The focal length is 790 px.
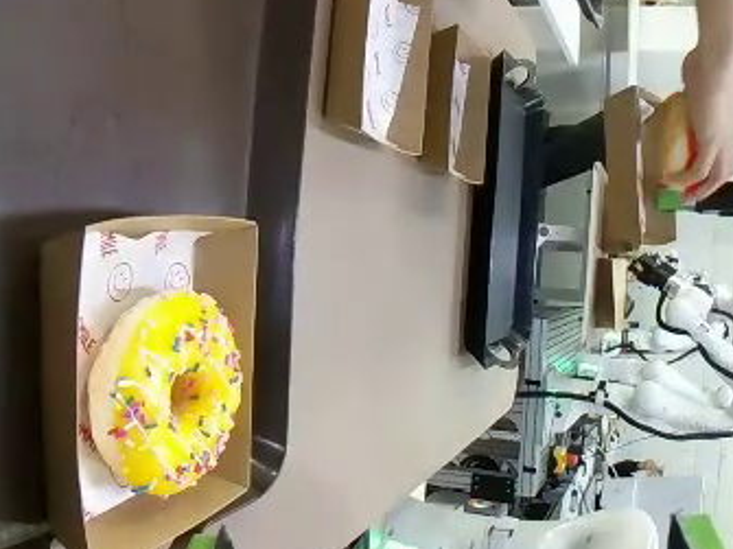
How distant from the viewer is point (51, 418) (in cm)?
31.1

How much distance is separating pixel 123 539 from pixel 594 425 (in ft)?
9.118

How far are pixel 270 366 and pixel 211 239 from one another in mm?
96

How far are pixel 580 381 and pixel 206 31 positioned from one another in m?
2.545

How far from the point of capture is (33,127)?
30.6cm

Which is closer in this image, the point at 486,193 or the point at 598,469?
the point at 486,193

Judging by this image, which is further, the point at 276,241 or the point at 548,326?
the point at 548,326

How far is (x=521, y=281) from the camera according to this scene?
110.6cm

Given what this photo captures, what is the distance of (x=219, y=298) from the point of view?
0.410 meters

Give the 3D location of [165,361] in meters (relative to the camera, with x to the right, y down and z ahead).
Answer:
(-0.089, 0.038, 0.341)

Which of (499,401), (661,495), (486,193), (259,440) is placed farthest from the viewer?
(661,495)

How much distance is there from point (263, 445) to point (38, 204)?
214mm

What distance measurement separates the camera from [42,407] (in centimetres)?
31.6

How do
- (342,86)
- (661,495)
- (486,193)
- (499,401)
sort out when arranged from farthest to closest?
1. (661,495)
2. (499,401)
3. (486,193)
4. (342,86)

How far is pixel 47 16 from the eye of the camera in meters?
0.306

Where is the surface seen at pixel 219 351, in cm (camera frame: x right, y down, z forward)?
(-7.0, 3.6, 37.4)

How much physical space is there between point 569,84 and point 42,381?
4138 millimetres

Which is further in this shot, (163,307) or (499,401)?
(499,401)

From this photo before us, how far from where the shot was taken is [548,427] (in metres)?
2.560

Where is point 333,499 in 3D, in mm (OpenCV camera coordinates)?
(-28, 177, 611)

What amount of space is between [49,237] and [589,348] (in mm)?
2728

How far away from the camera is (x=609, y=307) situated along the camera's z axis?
8.949 feet

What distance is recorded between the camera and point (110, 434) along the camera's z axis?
326mm
